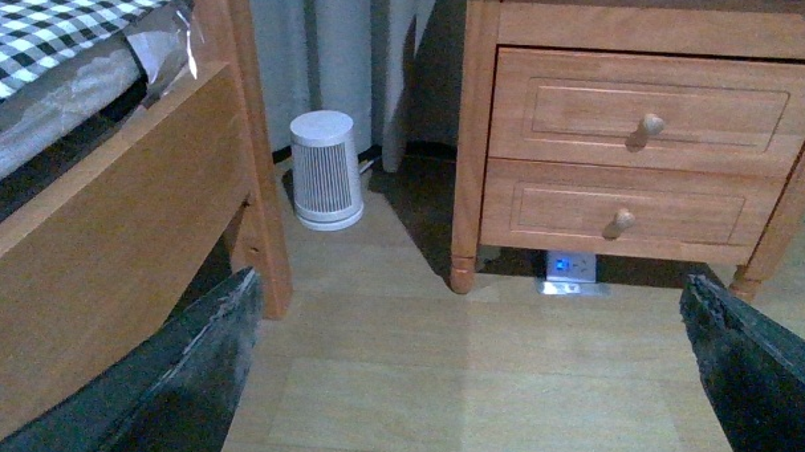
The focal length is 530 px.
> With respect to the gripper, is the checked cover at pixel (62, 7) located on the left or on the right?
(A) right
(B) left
(B)
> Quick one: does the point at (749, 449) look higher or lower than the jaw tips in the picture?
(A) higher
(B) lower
(B)
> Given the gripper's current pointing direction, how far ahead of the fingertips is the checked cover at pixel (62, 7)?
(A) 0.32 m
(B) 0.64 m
(A)
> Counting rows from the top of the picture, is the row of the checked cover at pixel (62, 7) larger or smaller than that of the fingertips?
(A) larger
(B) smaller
(B)
